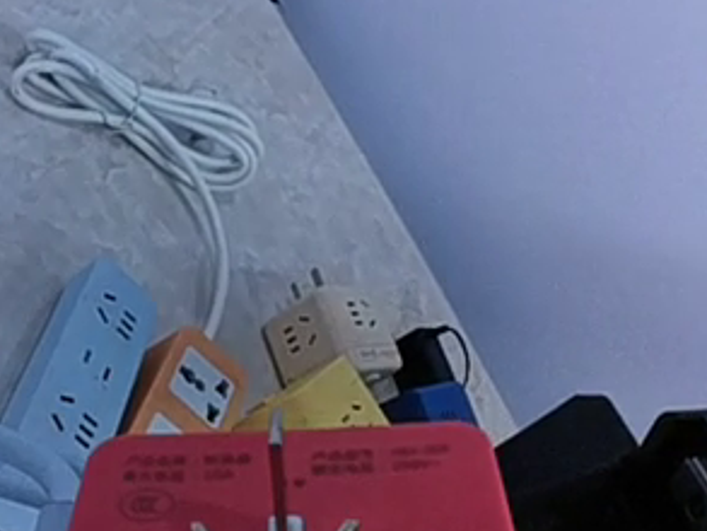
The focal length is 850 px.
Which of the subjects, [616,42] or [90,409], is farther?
[616,42]

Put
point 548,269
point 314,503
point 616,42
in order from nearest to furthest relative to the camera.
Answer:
point 314,503, point 616,42, point 548,269

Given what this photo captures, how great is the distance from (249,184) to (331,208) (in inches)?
3.56

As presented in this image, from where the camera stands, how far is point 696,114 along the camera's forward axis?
2.273 ft

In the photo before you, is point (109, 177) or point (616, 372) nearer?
point (109, 177)

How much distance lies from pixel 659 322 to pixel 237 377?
0.433m

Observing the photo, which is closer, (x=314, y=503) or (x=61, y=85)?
(x=314, y=503)

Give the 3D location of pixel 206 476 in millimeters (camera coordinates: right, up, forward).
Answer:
(-19, -29, 111)

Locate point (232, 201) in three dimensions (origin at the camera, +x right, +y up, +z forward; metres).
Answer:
(-0.083, 0.044, 0.580)

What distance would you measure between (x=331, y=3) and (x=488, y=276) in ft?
1.073

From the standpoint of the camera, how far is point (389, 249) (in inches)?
28.21

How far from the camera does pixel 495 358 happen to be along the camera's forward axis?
81.0 cm

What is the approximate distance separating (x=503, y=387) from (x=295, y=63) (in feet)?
1.187

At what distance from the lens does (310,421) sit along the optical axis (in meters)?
0.434

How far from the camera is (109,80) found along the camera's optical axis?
48.6cm

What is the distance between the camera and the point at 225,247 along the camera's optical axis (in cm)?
53.4

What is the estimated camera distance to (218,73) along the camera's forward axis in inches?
25.70

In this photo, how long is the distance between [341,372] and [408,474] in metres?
0.356

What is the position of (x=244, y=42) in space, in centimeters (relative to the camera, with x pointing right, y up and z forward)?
(-9.2, 19.1, 70.9)

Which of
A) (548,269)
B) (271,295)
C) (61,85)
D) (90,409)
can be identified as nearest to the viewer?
(90,409)

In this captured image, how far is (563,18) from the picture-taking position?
0.744 meters

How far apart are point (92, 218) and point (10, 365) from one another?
0.118m

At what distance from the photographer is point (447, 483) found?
4.38 inches
